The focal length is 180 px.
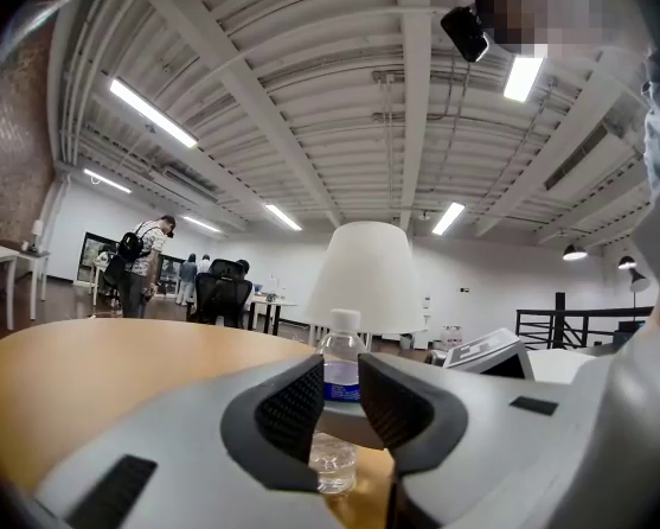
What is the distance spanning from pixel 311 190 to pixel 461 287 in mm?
3516

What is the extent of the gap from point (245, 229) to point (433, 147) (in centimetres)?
480.3

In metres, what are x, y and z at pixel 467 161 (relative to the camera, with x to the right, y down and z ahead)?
(1.811, -1.373, 1.804)

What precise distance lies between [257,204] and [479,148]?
3917 millimetres

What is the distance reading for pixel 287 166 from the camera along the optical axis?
8.517 feet

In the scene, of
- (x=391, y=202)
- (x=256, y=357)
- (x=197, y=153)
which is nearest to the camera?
(x=256, y=357)

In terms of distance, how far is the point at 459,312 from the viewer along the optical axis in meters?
3.12

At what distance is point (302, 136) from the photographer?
1.99m

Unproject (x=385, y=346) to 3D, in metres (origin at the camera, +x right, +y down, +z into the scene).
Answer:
(1.050, 1.566, 3.103)

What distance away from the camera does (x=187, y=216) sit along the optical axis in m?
3.88

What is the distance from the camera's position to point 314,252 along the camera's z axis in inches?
169.18

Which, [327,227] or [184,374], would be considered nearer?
[184,374]

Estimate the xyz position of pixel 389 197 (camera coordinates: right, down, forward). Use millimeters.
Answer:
(1085, -1239, 3073)

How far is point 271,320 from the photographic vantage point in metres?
3.82

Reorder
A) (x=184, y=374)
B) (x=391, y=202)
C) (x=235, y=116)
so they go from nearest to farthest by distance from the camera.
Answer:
(x=184, y=374) → (x=235, y=116) → (x=391, y=202)

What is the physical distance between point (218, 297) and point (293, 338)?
1858mm

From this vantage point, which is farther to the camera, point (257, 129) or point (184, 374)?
point (257, 129)

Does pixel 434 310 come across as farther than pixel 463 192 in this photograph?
Yes

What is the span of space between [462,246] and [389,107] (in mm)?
3225

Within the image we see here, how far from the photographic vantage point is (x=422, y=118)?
1.20m

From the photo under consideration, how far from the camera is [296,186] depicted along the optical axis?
10.361 ft

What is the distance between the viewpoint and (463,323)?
304.0 cm

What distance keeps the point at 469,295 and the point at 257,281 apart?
5.06m
